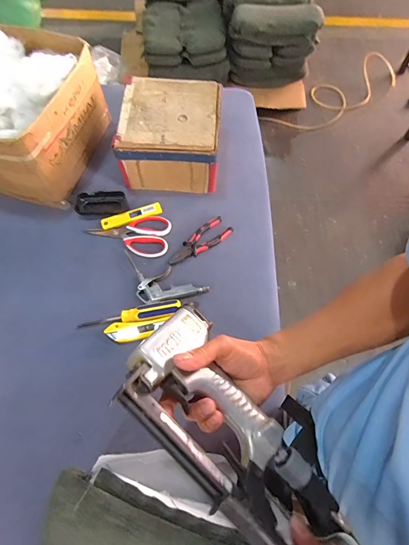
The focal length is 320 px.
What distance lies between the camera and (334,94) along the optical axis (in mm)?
2093

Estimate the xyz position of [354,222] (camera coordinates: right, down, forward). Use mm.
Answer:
(759, -256, 1633)

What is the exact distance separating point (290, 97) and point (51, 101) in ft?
6.027

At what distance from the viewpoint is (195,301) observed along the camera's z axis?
0.647 metres

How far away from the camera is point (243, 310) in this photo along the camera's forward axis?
2.086 feet

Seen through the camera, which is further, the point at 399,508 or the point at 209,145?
the point at 209,145

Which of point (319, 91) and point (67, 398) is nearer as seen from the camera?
point (67, 398)

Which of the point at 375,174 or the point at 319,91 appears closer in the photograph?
the point at 375,174

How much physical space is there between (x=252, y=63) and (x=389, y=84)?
95.5cm

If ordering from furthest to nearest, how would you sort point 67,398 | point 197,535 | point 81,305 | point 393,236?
1. point 393,236
2. point 81,305
3. point 67,398
4. point 197,535

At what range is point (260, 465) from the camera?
0.303 meters

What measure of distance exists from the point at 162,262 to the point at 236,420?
40.6cm

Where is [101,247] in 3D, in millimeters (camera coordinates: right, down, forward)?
(-221, -54, 689)

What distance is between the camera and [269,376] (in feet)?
1.154

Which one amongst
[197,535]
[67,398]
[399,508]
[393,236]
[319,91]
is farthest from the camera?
[319,91]

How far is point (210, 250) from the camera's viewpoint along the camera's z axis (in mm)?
686

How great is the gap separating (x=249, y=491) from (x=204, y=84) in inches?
29.94

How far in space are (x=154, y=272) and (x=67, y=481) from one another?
374mm

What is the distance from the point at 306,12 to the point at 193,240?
1642mm

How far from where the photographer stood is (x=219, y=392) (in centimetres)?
33.1

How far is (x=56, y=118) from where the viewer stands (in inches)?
24.57

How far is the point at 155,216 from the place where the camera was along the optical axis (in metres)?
0.717

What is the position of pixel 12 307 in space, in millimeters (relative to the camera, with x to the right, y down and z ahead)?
(-394, 71, 661)
